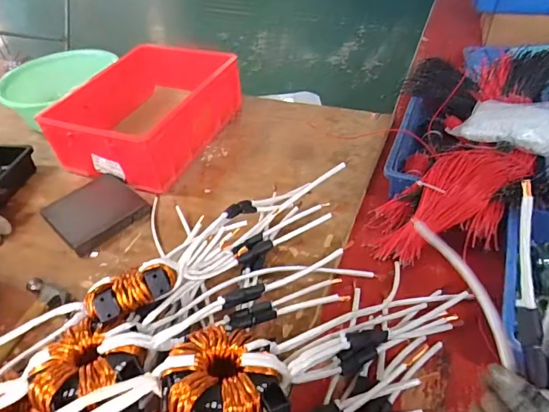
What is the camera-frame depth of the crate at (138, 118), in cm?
101.6
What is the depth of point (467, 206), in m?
0.701
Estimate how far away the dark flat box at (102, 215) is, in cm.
86.5
